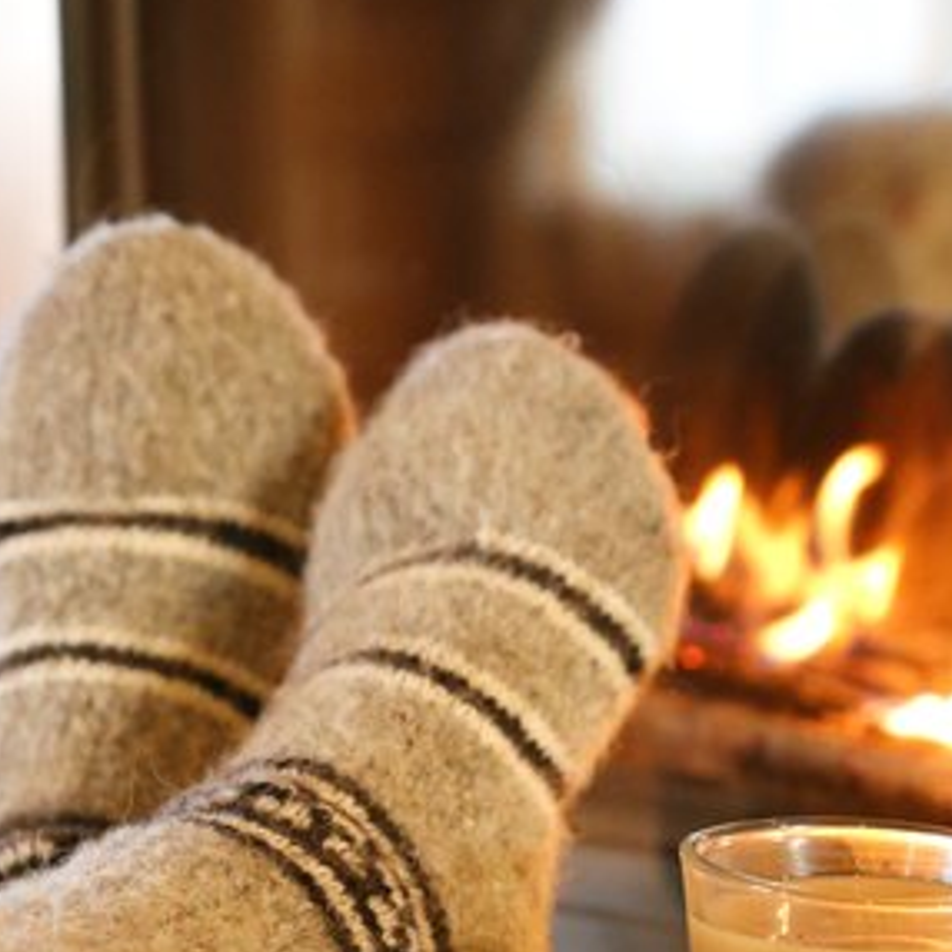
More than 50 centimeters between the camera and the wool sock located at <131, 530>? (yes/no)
Yes
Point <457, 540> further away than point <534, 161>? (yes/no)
No
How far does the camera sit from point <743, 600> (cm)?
88.6 centimeters
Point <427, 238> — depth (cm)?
92.8 centimeters
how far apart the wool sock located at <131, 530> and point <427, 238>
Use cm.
15.1 centimeters
